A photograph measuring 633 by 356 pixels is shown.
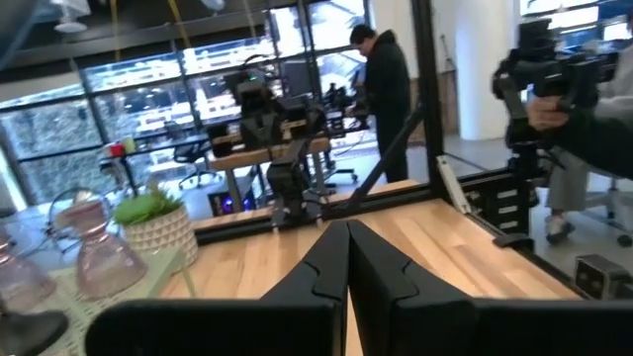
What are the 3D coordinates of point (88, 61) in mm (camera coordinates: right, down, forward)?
(-3016, -1565, 4158)

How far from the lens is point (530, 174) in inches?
31.73

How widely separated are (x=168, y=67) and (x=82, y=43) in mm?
1071

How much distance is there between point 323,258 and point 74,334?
1.024ft

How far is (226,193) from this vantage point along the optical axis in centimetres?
258.2

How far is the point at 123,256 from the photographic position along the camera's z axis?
1.145 feet

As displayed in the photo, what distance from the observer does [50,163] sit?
4372 millimetres

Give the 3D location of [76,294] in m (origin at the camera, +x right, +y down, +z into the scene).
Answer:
(-0.263, 0.123, 0.345)

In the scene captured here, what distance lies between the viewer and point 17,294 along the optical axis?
34.4 centimetres

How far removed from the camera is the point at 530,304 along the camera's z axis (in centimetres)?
3.5

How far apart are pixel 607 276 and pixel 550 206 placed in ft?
6.830

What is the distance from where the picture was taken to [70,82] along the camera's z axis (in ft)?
13.781

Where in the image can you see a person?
(381, 80)

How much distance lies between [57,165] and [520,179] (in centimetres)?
546.1

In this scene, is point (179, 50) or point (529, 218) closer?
point (529, 218)

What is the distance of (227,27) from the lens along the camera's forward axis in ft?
13.797

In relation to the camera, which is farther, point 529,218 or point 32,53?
point 32,53

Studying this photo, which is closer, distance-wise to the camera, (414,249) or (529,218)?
(414,249)
